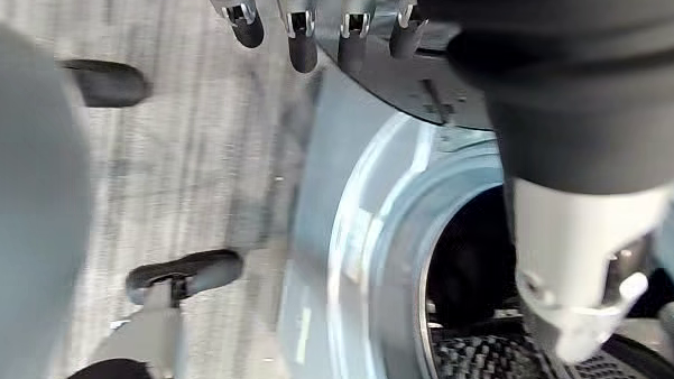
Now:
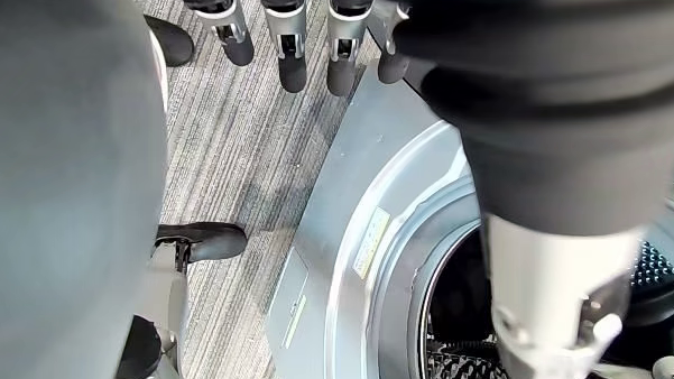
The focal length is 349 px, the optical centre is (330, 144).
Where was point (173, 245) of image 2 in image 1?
[167, 282]
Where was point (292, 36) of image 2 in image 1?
moved
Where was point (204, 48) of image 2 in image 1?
[160, 82]
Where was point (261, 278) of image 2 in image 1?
[265, 297]
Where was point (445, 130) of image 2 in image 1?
[405, 123]
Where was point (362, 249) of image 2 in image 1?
[351, 252]
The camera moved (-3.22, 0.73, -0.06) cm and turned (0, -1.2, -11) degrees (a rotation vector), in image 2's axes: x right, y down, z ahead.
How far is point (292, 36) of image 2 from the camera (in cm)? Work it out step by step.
Same point in image 1: it moved, so can't triangulate
Estimated depth: about 15.4 cm
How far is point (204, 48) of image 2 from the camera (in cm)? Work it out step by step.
Same point in image 1: (160, 82)
Lens distortion: small
Corrected for the turn = (160, 82) rotated by (0, 1.2, 11) degrees = (184, 52)
Shift in x = 184 - 204 = -20 px
Pixels from centre = 184 - 330 = -146 px
Depth = (focal length * move right - pixels from centre * move ahead) / shift = (349 * (-3.22) - (-146) * (-0.06)) / (-20) = (-1123.78 - 8.76) / (-20) = -1132.54 / (-20) = 56.6 cm
